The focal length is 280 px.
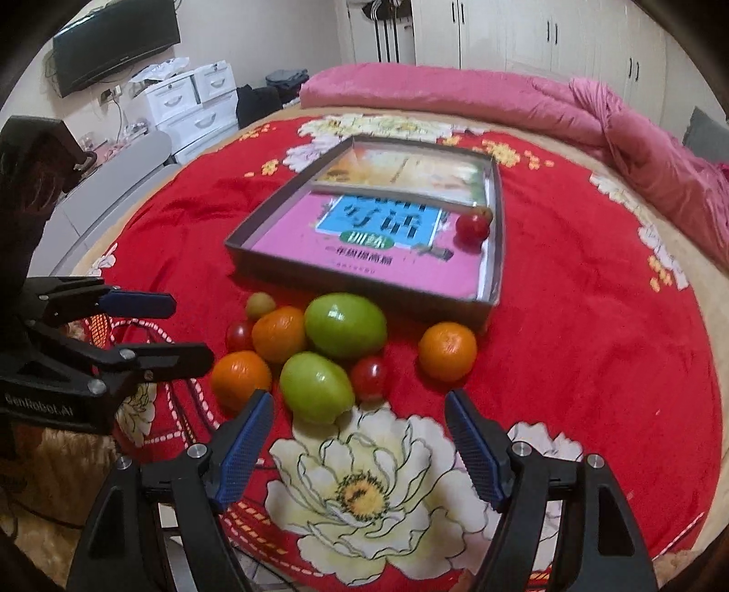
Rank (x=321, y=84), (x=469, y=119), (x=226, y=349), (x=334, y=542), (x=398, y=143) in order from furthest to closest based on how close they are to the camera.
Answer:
(x=321, y=84)
(x=469, y=119)
(x=398, y=143)
(x=226, y=349)
(x=334, y=542)

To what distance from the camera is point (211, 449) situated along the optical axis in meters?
0.07

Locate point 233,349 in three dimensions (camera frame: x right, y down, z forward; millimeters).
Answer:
(-94, 23, 189)

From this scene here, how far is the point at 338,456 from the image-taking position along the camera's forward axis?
0.492ft

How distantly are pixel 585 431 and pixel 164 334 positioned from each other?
343mm

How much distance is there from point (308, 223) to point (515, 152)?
0.38 m

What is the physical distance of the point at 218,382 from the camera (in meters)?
0.16

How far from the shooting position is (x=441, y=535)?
4.52 inches

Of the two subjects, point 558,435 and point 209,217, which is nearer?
point 558,435

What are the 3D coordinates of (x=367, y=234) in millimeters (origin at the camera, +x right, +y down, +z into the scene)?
(5, -80, 257)

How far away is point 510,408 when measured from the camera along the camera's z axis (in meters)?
0.15

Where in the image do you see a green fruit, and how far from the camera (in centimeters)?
(316,387), 15.2 centimeters

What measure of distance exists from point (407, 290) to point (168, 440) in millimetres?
214

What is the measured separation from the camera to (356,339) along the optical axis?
17.1 cm

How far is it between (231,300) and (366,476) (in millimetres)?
177

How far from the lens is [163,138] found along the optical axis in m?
0.83

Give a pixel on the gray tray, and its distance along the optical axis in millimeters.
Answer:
(364, 284), 185 millimeters

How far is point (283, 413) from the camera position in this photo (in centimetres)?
16.9

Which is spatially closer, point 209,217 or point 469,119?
point 209,217
